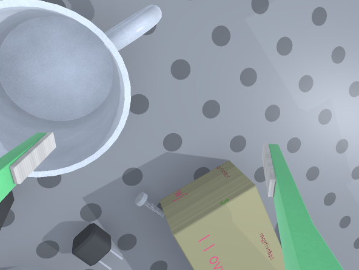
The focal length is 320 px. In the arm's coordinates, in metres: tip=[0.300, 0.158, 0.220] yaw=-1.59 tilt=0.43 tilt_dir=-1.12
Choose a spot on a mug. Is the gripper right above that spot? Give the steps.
Mug: pixel (46, 81)
Going straight down, the gripper lands at: (121, 81)
Offset right in the picture ≈ -0.053 m
Offset up in the picture ≈ 0.001 m
Picture right, in the arm's axes = (cos(yaw), sin(yaw)) = (cos(-1.59), sin(-1.59)) = (-0.019, -1.000)
Picture up, in the arm's axes = (-sin(yaw), cos(yaw)) = (1.000, -0.019)
Move = offset right · picture right + offset up · picture up = -0.053 · (-0.019, -1.000) + 0.001 · (1.000, -0.019) = (0.002, 0.053) m
Target = tip + move = (0.300, 0.158) + (0.002, 0.053) = (0.302, 0.211) m
Distance to move = √(0.002² + 0.053²) = 0.053 m
Lined up (within 0.02 m)? 0.053 ≥ 0.02, so no
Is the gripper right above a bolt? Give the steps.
Bolt: pixel (143, 200)
Going straight down, the gripper lands at: (121, 81)
Offset right in the picture ≈ 0.014 m
Offset up in the picture ≈ -0.102 m
Picture right, in the arm's axes = (cos(yaw), sin(yaw)) = (cos(-1.59), sin(-1.59)) = (-0.019, -1.000)
Picture up, in the arm's axes = (-sin(yaw), cos(yaw)) = (1.000, -0.019)
Move = offset right · picture right + offset up · picture up = 0.014 · (-0.019, -1.000) + (-0.102) · (1.000, -0.019) = (-0.102, -0.012) m
Target = tip + move = (0.300, 0.158) + (-0.102, -0.012) = (0.198, 0.146) m
Distance to move = √((-0.102)² + (-0.012)²) = 0.103 m
Lined up (within 0.02 m)? 0.103 ≥ 0.02, so no
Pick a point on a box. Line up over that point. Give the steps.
Box: pixel (223, 223)
Going straight down, the gripper lands at: (121, 81)
Offset right in the picture ≈ 0.070 m
Offset up in the picture ≈ -0.107 m
Picture right, in the arm's axes = (cos(yaw), sin(yaw)) = (cos(-1.59), sin(-1.59)) = (-0.019, -1.000)
Picture up, in the arm's axes = (-sin(yaw), cos(yaw)) = (1.000, -0.019)
Move = offset right · picture right + offset up · picture up = 0.070 · (-0.019, -1.000) + (-0.107) · (1.000, -0.019) = (-0.108, -0.068) m
Target = tip + move = (0.300, 0.158) + (-0.108, -0.068) = (0.192, 0.090) m
Distance to move = √((-0.108)² + (-0.068)²) = 0.128 m
Lined up to begin with (within 0.02 m)? 0.128 ≥ 0.02, so no
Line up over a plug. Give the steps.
Plug: pixel (94, 246)
Going straight down, the gripper lands at: (121, 81)
Offset right in the picture ≈ -0.027 m
Offset up in the picture ≈ -0.131 m
Picture right, in the arm's axes = (cos(yaw), sin(yaw)) = (cos(-1.59), sin(-1.59)) = (-0.019, -1.000)
Picture up, in the arm's axes = (-sin(yaw), cos(yaw)) = (1.000, -0.019)
Move = offset right · picture right + offset up · picture up = -0.027 · (-0.019, -1.000) + (-0.131) · (1.000, -0.019) = (-0.130, 0.029) m
Target = tip + move = (0.300, 0.158) + (-0.130, 0.029) = (0.170, 0.187) m
Distance to move = √((-0.130)² + 0.029²) = 0.133 m
Lined up to begin with (within 0.02 m)? 0.133 ≥ 0.02, so no
